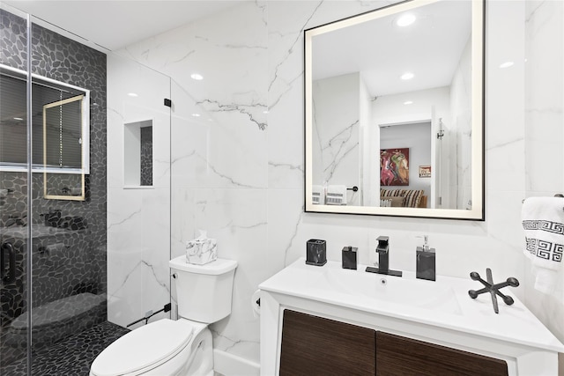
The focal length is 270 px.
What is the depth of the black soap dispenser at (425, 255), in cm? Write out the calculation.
Opposite edges: (426, 235), (426, 280)
True size ≈ 19.9 cm
Size in pixels = 280 − 235 = 45 px
Depth = focal length × true size / size in pixels = 270 × 19.9 / 45 = 119.4 cm
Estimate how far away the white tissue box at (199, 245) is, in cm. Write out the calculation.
Opposite edges: (201, 230), (201, 265)
True size ≈ 22.7 cm
Size in pixels = 265 − 230 = 35 px
Depth = focal length × true size / size in pixels = 270 × 22.7 / 35 = 175.1 cm
